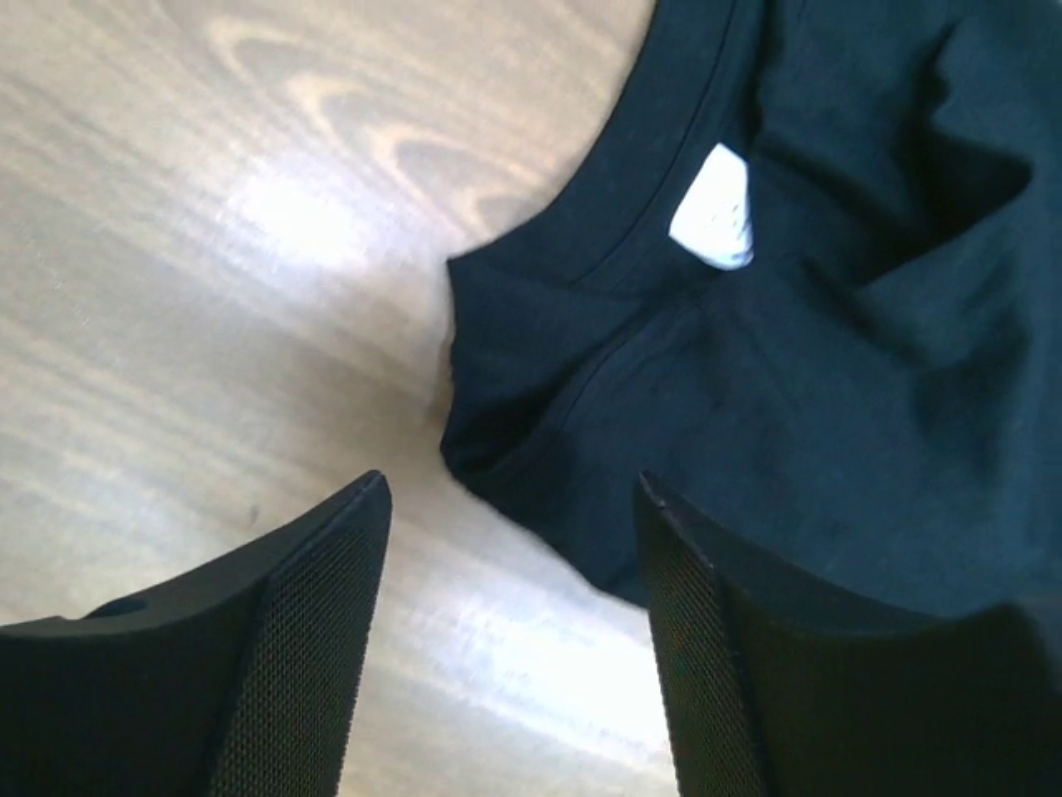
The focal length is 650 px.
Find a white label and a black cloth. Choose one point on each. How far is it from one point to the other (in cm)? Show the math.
White label: pixel (714, 223), depth ≈ 20.1 cm
Black cloth: pixel (847, 394), depth ≈ 21.2 cm
Offset in the image plane ≈ 7.0 cm
Depth offset = 21.2 - 20.1 = 1.1 cm
Total distance = √(offset in the image plane² + depth offset²) = √(7.0² + 1.1²) = 7.1 cm
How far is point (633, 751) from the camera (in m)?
0.22
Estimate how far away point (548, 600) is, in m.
0.20
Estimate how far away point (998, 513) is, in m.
0.23
